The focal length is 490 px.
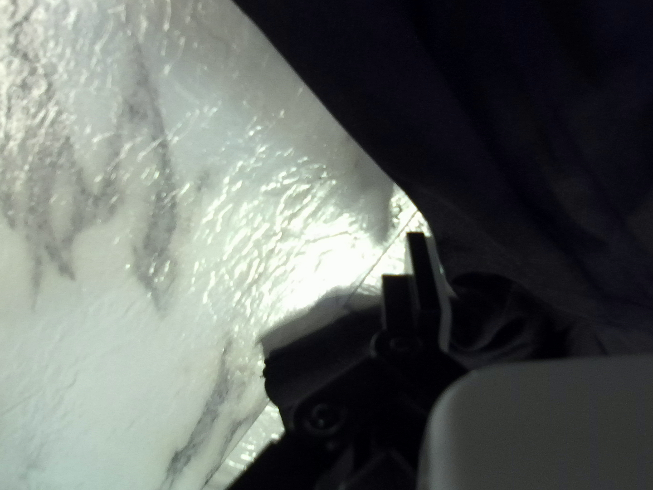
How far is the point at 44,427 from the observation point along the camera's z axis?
184 millimetres

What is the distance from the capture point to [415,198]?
0.486 feet

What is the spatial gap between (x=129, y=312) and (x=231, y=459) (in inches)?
3.21

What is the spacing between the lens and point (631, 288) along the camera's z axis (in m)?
0.168

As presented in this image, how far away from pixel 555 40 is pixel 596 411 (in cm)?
11.1

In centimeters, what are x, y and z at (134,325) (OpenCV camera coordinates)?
(-6.3, 2.7, 16.8)

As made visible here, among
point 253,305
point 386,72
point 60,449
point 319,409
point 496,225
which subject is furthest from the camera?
point 60,449

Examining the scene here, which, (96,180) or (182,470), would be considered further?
(182,470)

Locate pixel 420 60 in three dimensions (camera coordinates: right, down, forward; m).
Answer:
(0.025, -0.048, 0.128)

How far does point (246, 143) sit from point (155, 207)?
0.033 metres

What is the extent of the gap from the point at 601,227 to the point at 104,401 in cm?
18.5

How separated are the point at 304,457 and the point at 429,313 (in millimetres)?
40

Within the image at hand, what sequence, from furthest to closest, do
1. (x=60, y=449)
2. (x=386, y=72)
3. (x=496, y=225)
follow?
1. (x=60, y=449)
2. (x=496, y=225)
3. (x=386, y=72)

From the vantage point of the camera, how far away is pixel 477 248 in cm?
15.7

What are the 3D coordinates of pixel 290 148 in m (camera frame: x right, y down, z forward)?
(-0.010, -0.028, 0.145)

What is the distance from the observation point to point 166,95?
135 millimetres

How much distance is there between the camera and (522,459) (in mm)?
62

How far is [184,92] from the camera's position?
135 mm

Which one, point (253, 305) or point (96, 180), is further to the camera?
point (253, 305)

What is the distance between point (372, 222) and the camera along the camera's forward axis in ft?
0.521

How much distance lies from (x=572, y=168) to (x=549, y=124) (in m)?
0.017

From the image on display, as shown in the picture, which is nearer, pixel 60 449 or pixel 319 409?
pixel 319 409

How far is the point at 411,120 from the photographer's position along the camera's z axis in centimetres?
13.2
